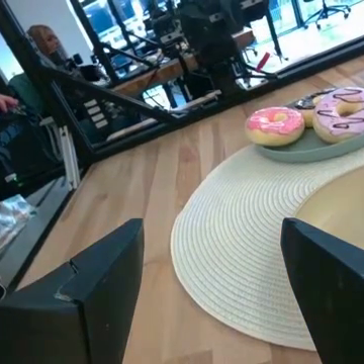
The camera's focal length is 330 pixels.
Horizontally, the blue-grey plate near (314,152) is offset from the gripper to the right.
